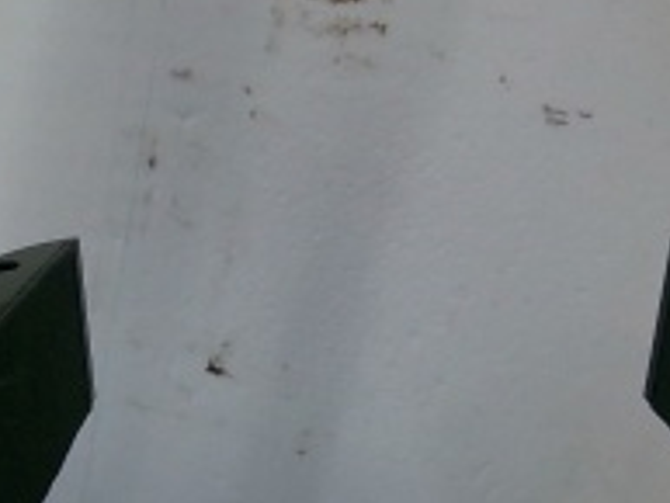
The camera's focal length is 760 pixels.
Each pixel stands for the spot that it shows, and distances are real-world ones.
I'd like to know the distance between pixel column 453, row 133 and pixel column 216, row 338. 10.8 centimetres
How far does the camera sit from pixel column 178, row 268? 26.4 centimetres
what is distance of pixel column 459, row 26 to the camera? 25.1 centimetres
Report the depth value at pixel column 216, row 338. 26.6 centimetres
